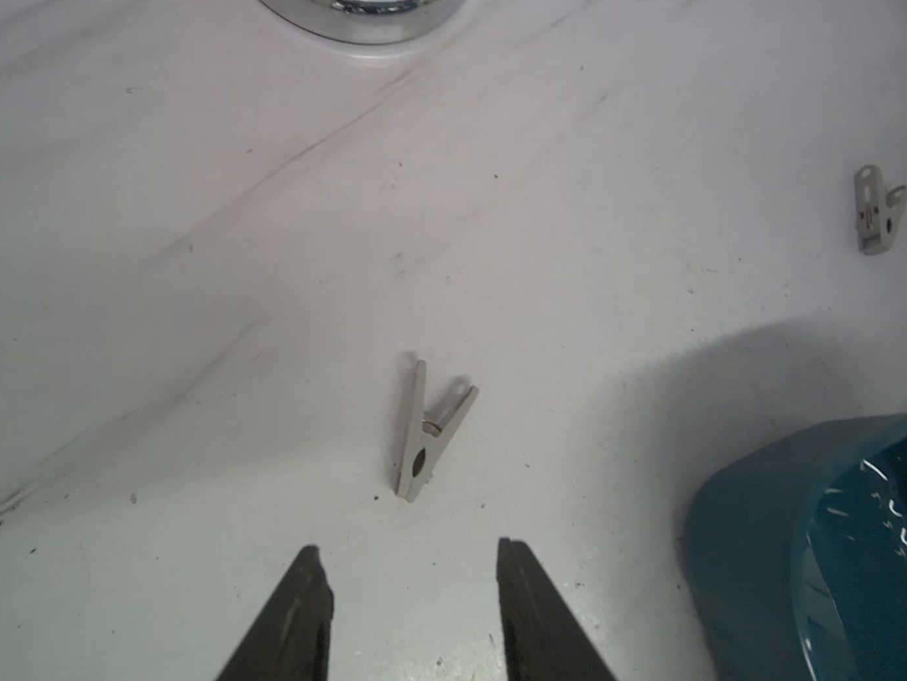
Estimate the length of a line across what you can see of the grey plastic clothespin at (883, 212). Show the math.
Real size ≈ 5.1 cm
Opposite edges: (881, 174), (886, 250)
Apparent size = √((886 − 881)² + (250 − 174)²) = 76 px
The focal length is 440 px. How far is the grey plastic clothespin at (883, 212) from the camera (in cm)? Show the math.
Distance = focal length × real size / apparent size = 440 × 5.1 / 76 = 29.5 cm
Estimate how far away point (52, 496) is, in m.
0.167
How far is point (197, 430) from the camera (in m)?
0.182
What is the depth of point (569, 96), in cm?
25.7
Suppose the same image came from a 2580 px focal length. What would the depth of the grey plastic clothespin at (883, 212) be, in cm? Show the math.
Distance = focal length × real size / apparent size = 2580 × 5.1 / 76 = 173.1 cm
